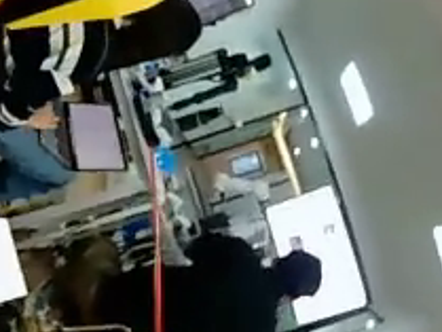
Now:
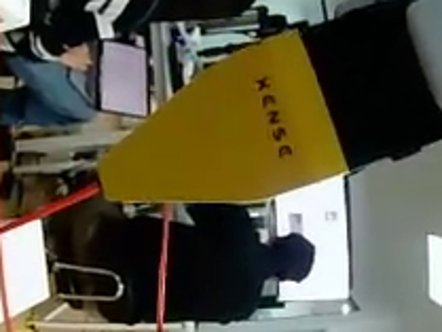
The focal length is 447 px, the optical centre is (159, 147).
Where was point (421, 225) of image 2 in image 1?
[423, 219]
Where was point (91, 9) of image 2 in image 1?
[47, 68]
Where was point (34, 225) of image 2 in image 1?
[1, 222]
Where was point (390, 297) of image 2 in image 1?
[411, 300]
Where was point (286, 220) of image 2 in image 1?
[286, 244]
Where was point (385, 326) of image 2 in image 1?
[414, 330]
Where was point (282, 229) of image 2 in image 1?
[283, 251]
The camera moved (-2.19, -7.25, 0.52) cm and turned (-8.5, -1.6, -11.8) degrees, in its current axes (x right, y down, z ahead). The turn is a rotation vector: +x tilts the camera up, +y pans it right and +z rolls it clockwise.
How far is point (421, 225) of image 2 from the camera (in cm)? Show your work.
Match in image 1: (423, 219)
Lens distortion: too large to triangulate
Estimated depth: about 349.7 cm
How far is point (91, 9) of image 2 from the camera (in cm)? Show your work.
Match in image 1: (47, 68)
Lens distortion: too large to triangulate
Estimated depth: about 95.9 cm
